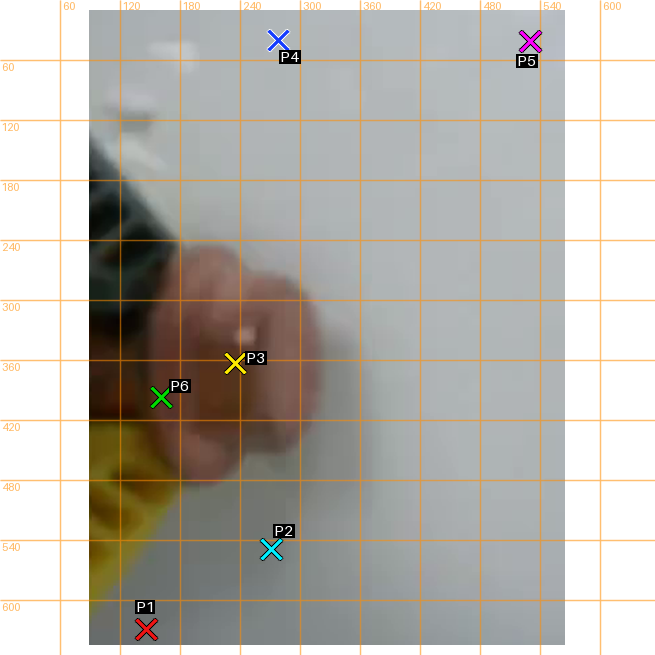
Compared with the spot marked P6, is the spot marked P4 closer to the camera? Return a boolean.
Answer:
False
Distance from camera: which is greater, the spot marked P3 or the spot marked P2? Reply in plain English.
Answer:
Probably the spot marked P2.
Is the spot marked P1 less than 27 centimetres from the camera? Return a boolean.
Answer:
True
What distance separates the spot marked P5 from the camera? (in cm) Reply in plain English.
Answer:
The spot marked P5 sits about 15.1 centimetres away.
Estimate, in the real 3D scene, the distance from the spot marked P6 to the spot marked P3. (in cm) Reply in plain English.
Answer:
About 1.2 centimetres, straight-line.
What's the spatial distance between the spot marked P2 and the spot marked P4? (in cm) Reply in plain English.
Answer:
Best guess: 12.0 centimetres.
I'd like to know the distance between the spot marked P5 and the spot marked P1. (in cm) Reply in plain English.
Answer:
Close to 16.8 centimetres.
